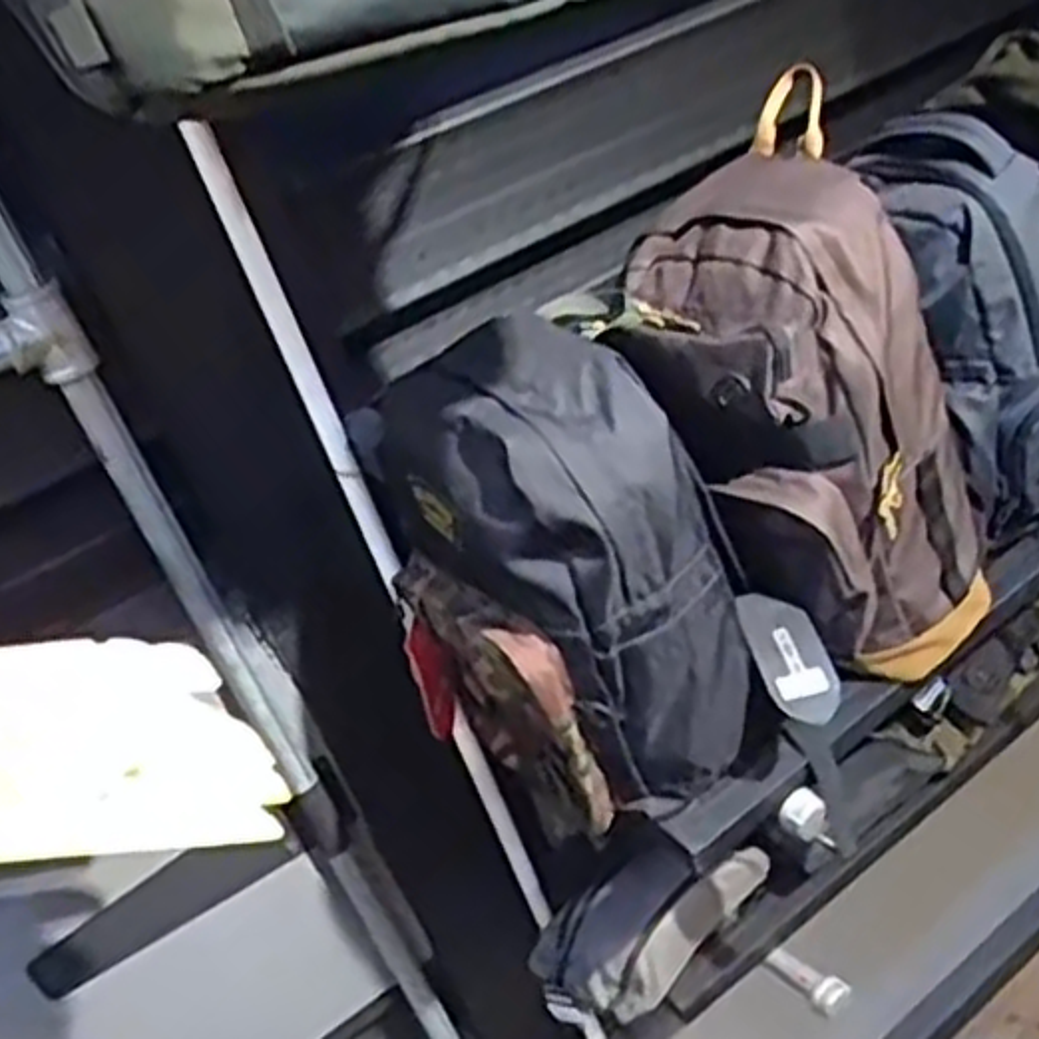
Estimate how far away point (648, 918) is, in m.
1.288
